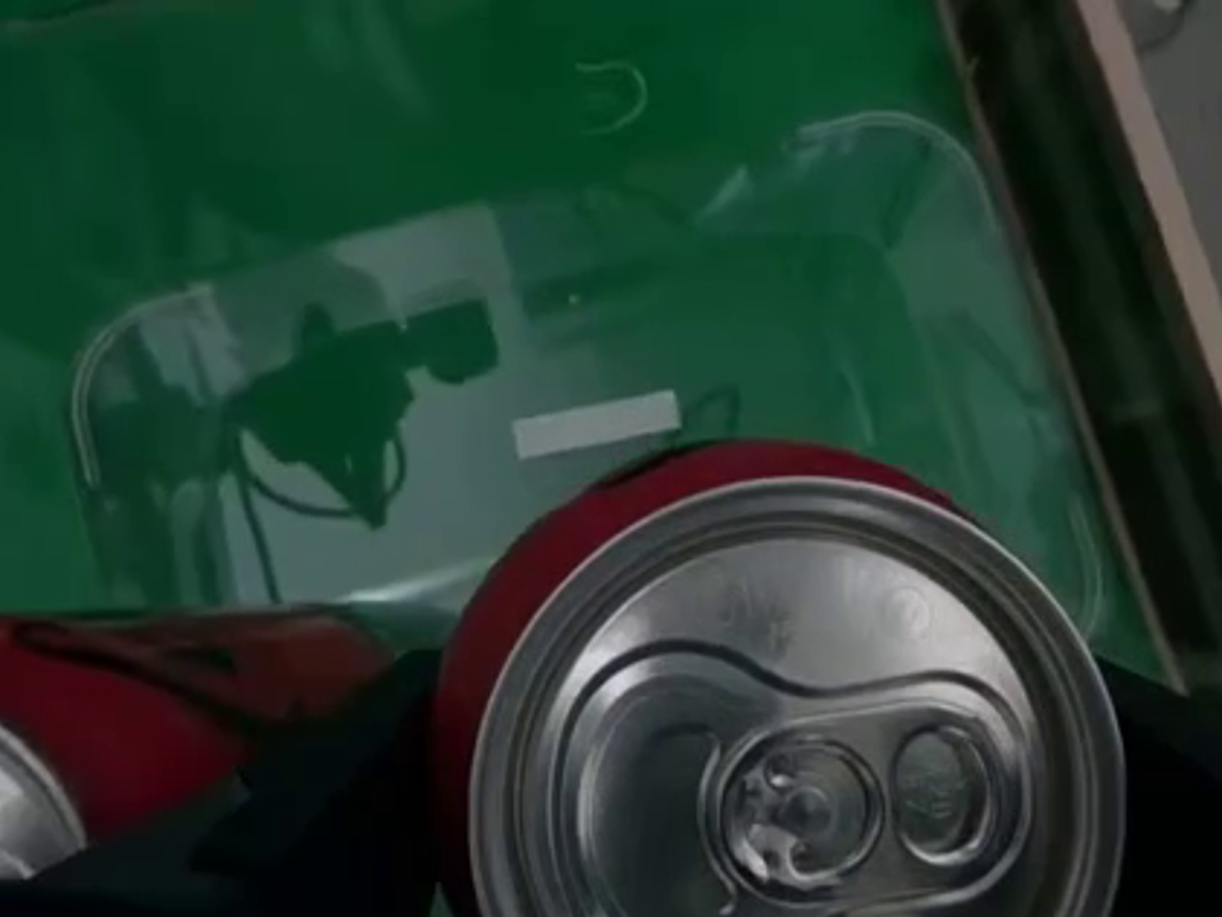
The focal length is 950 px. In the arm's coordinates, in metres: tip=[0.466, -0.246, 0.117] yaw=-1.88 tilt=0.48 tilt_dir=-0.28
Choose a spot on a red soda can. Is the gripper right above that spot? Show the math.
Red soda can: pixel (788, 767)
Going straight down, the gripper lands at: (726, 684)
Offset right in the image ≈ 0.003 m
Offset up in the image ≈ -0.005 m
Image right, in the arm's axes = (cos(yaw), sin(yaw)) = (cos(-1.88), sin(-1.88)) = (-0.304, -0.953)
Image up, in the arm's axes = (-sin(yaw), cos(yaw)) = (0.953, -0.304)
Move = offset right × image right + offset up × image up = 0.003 × (-0.304, -0.953) + (-0.005) × (0.953, -0.304) = (-0.006, -0.001) m
Target = tip + move = (0.466, -0.246) + (-0.006, -0.001) = (0.460, -0.247) m
Length of the move = √((-0.006)² + (-0.001)²) = 0.006 m
Lined up (within 0.02 m)? 0.006 < 0.02, so yes
